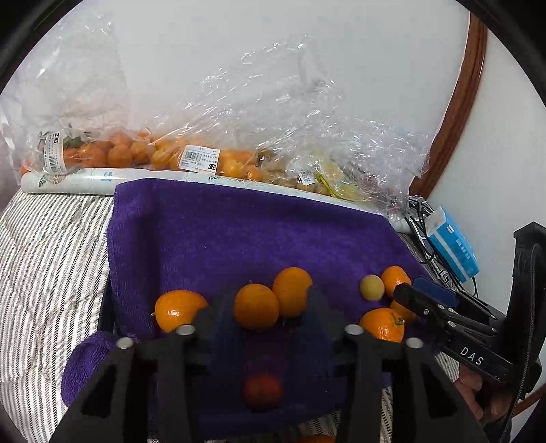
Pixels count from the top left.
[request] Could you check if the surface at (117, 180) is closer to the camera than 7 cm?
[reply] no
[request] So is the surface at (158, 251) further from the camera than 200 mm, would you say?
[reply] no
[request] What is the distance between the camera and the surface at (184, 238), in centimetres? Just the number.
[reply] 18.1
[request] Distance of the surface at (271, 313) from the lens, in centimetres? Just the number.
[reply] 13.7
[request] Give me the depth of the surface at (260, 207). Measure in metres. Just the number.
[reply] 0.226
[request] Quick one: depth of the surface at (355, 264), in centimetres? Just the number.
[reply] 23.8
